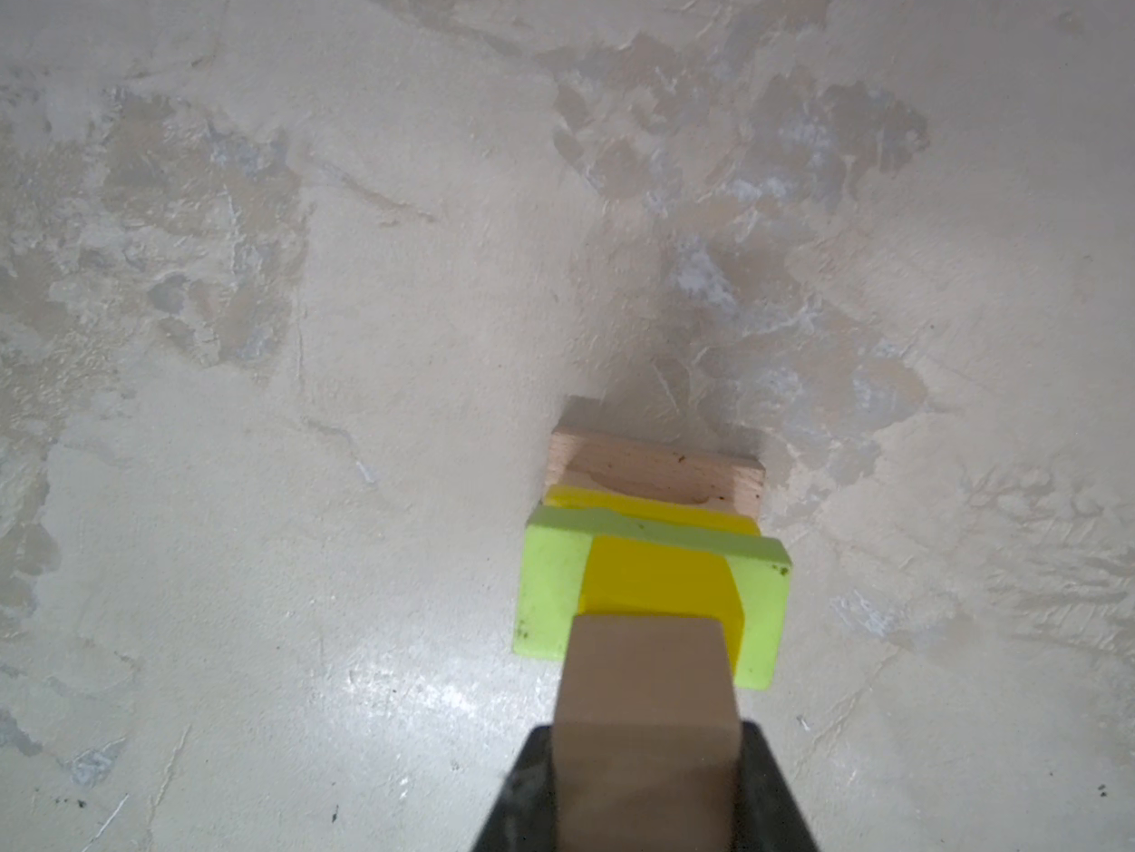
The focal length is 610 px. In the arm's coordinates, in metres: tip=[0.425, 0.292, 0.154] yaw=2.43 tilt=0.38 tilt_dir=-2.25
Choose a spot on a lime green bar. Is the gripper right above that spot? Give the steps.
Lime green bar: at (563, 529)
Going straight down, the gripper lands at: (634, 771)
Offset right in the image ≈ -0.017 m
Offset up in the image ≈ 0.024 m
Image right, in the arm's axes = (cos(yaw), sin(yaw)) = (cos(2.43), sin(2.43)) = (-0.757, 0.653)
Image up, in the arm's axes = (-sin(yaw), cos(yaw)) = (-0.653, -0.757)
Move = offset right × image right + offset up × image up = -0.017 × (-0.757, 0.653) + 0.024 × (-0.653, -0.757) = (-0.003, -0.029) m
Goal = tip + move = (0.425, 0.292) + (-0.003, -0.029) = (0.422, 0.263) m
Length of the move = √((-0.003)² + (-0.029)²) = 0.029 m
Lined up (within 0.02 m)? 0.029 ≥ 0.02, so no
